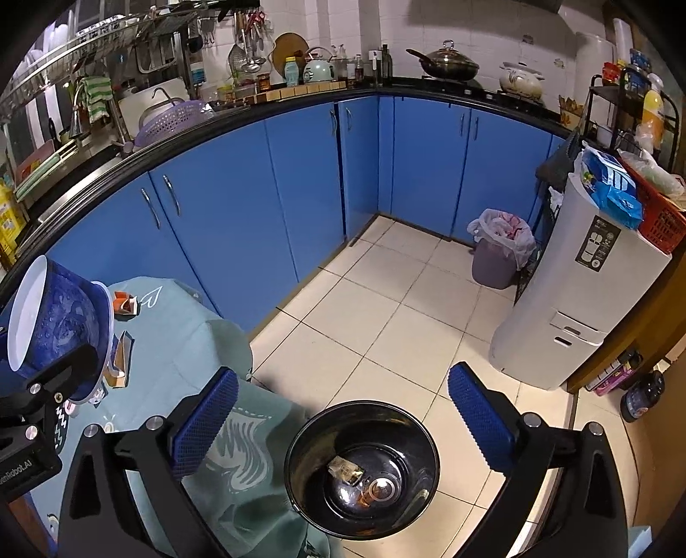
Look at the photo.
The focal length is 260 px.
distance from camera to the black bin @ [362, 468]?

19.1 inches.

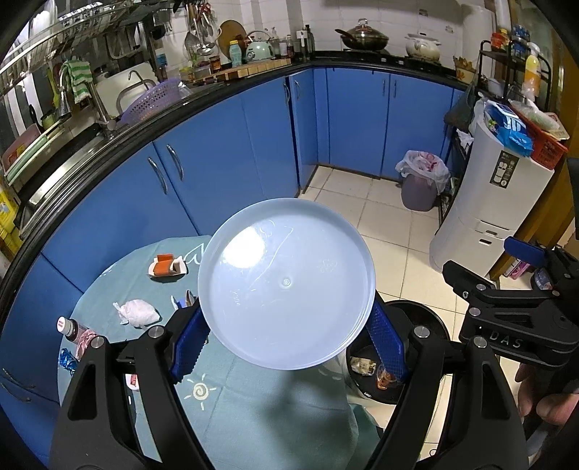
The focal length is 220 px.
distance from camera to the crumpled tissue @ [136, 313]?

10.7 inches.

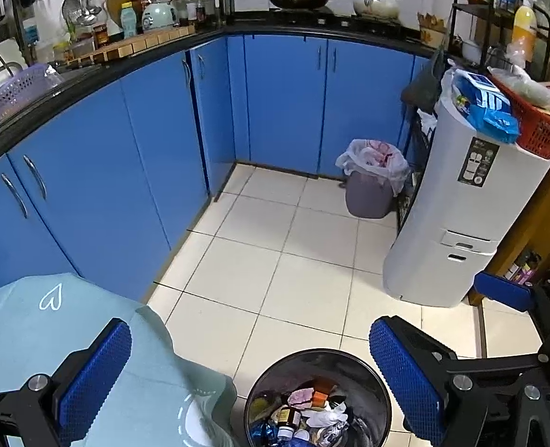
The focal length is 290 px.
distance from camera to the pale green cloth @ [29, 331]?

10.7 inches.

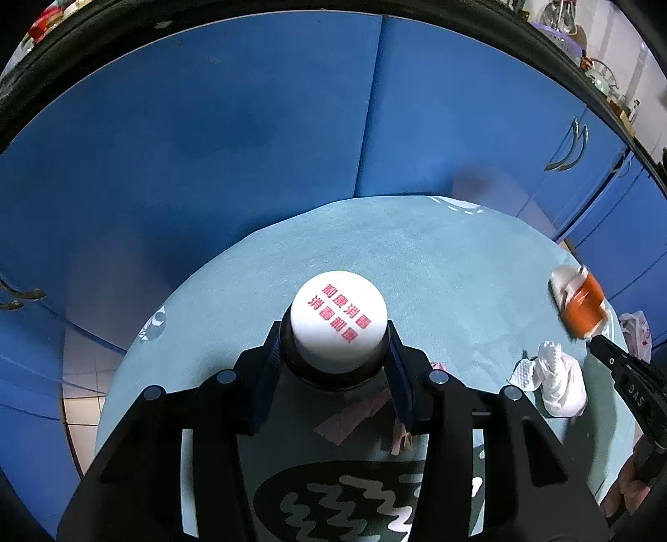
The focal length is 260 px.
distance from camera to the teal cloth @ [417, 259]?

7.0 inches.

